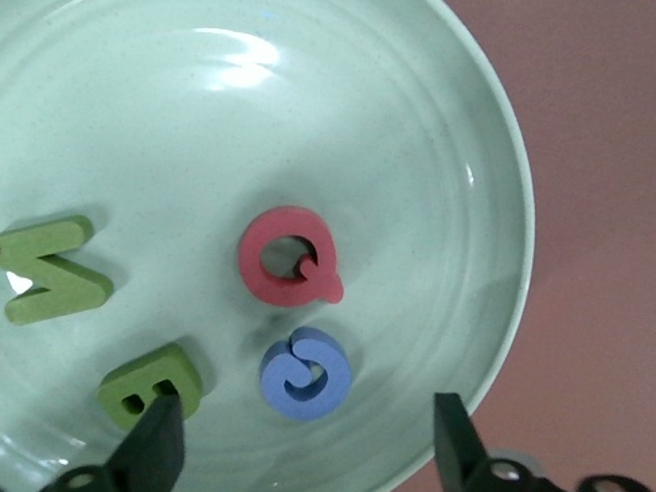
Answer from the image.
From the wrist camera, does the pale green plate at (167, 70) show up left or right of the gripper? My answer: left.
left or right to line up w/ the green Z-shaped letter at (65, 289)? Looks like left.
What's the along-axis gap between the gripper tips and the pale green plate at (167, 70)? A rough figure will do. Around 6 millimetres forward.
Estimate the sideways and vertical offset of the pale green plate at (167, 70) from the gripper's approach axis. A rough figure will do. Shift 42 millimetres left and 106 millimetres up.
